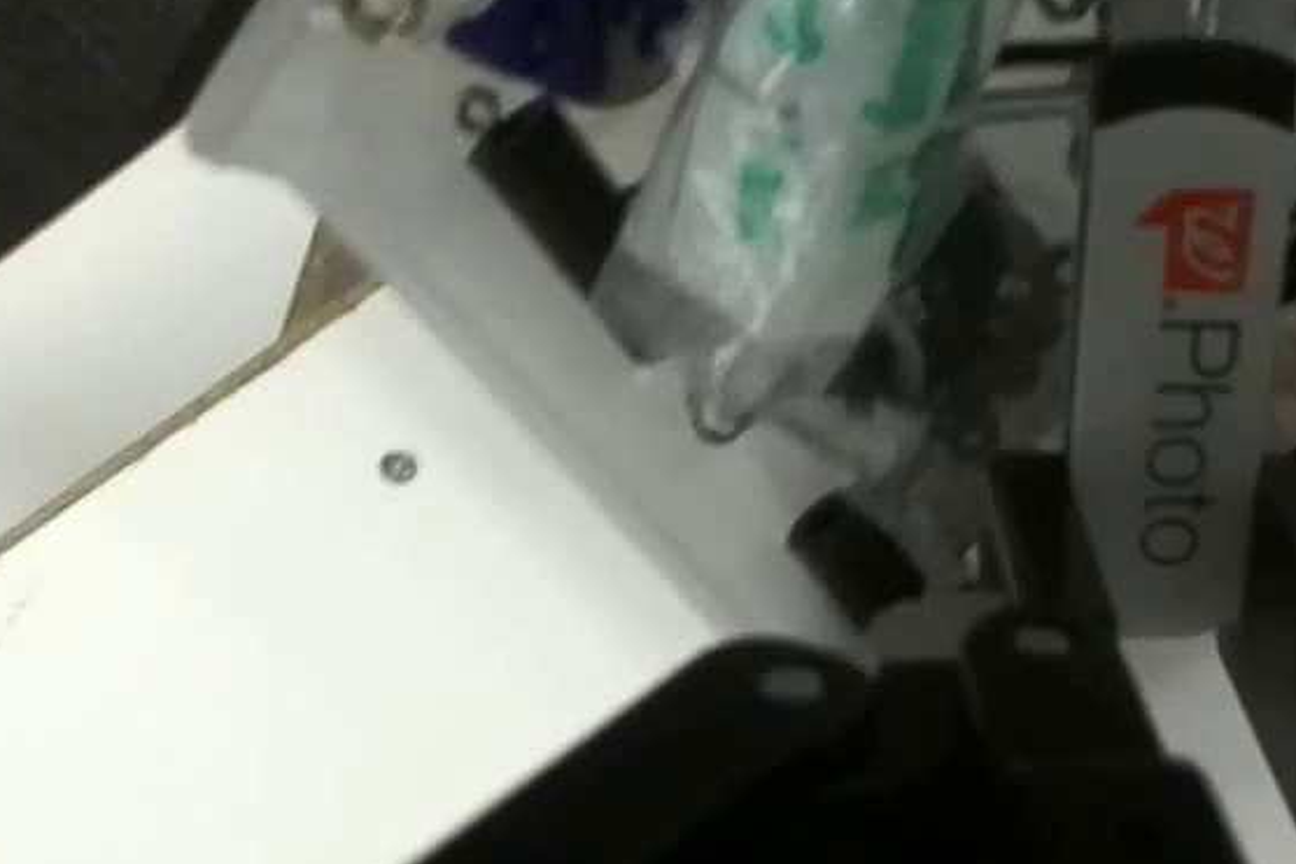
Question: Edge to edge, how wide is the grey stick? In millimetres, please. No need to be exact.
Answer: 19 millimeters.

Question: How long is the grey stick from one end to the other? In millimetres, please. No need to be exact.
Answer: 55 millimeters.

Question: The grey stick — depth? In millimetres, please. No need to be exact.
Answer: 160 millimeters.

